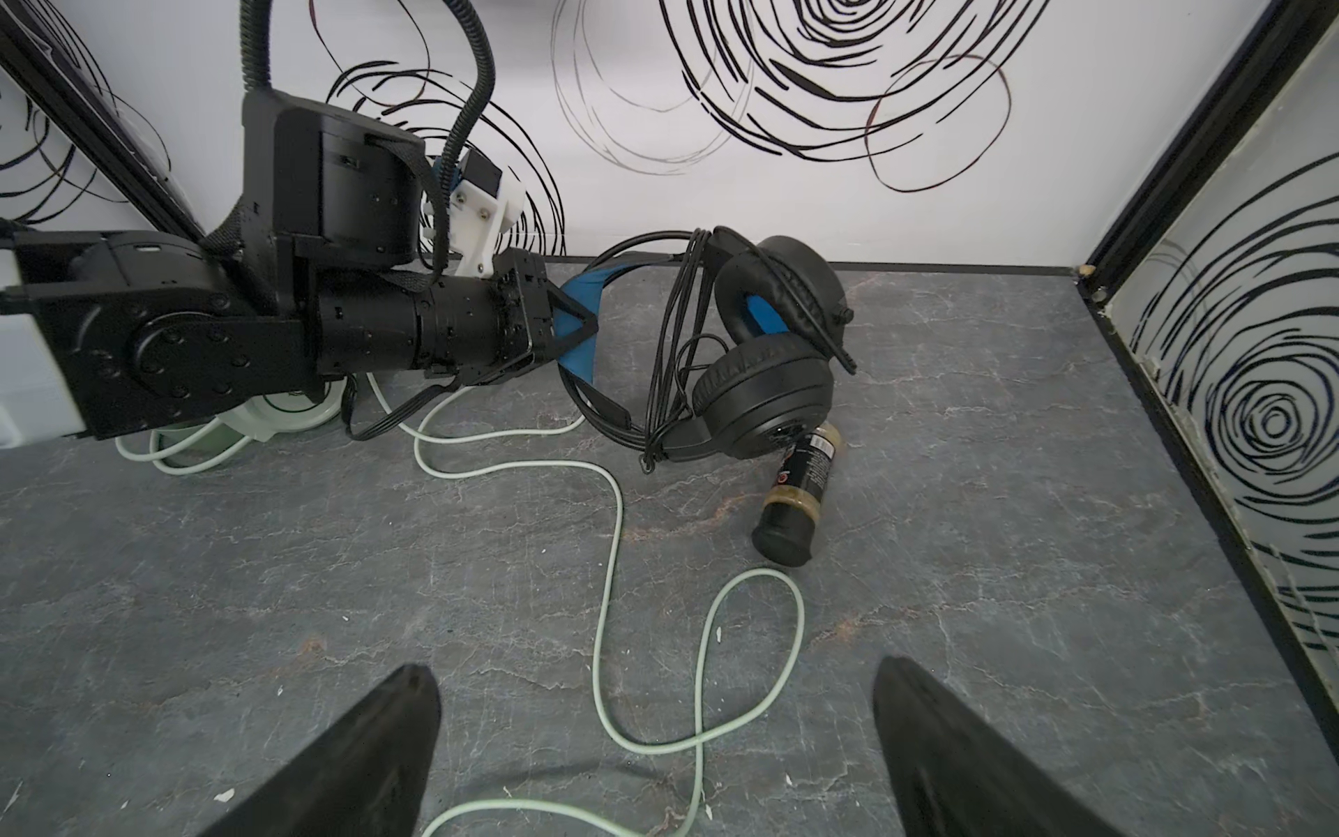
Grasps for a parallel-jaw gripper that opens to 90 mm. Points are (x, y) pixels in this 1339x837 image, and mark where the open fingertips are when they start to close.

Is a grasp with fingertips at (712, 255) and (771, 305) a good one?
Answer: No

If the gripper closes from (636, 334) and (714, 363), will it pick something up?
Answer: Yes

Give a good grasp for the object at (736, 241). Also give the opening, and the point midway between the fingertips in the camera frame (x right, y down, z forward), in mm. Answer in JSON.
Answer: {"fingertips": [[635, 336], [708, 356]], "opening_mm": 62, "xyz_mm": [13, -50, 365]}

